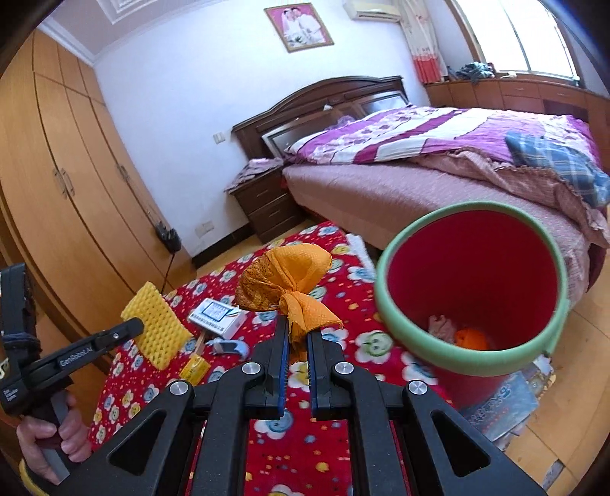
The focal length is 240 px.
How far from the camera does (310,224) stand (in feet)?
5.954

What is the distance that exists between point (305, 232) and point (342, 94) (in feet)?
7.224

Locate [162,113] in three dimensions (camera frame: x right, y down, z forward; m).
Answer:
(-1.182, -1.263, 1.471)

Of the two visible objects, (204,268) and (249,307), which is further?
(204,268)

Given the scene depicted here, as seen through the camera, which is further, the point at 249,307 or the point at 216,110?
the point at 216,110

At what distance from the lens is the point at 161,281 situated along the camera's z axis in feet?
3.926

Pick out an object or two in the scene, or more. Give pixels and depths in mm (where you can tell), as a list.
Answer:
- yellow packet [196, 368]: 261 mm
- crumpled orange mesh wrapper [289, 279]

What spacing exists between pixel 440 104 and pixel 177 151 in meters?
3.138

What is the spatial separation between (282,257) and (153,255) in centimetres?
142.8

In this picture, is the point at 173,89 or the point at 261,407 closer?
the point at 261,407

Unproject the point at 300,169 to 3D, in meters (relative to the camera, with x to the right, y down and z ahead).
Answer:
(0.003, -0.642, 1.566)

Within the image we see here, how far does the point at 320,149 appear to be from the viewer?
150.5 centimetres

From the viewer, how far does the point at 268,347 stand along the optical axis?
0.091 m

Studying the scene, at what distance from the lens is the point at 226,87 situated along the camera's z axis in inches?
62.20

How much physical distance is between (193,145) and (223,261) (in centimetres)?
105.2

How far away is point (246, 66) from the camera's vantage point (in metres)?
1.550

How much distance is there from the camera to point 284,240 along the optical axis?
483 millimetres

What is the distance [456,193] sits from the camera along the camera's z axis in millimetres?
547
